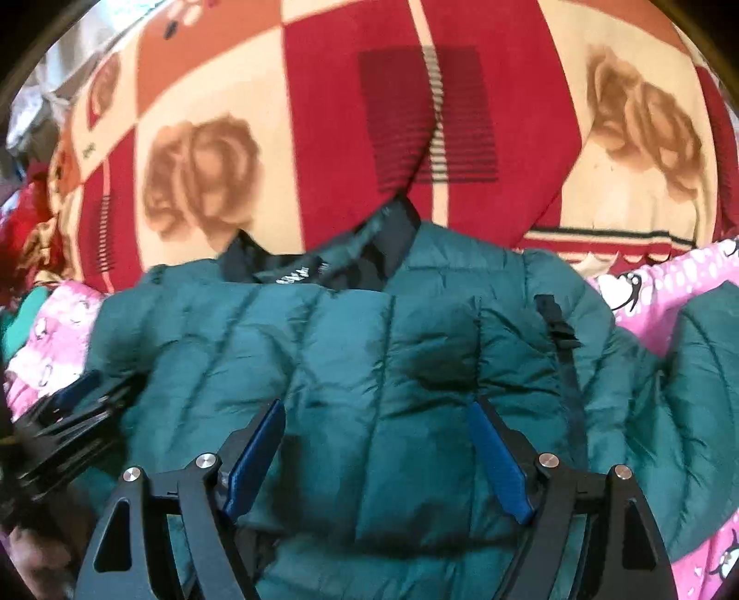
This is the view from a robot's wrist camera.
### Give a pixel on the black zipper strip, and its distance along the optical axis in centimetres. It may not be in the frame, in which case answer "none".
(x=568, y=369), 11.8 cm

### Which sits further from the lens, pixel (x=537, y=423) or pixel (x=176, y=371)?
pixel (x=176, y=371)

### For this image, determine the depth of pixel (x=223, y=309). In centimetres, please.
17.0

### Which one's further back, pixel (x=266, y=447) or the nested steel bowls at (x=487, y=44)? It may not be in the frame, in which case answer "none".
none

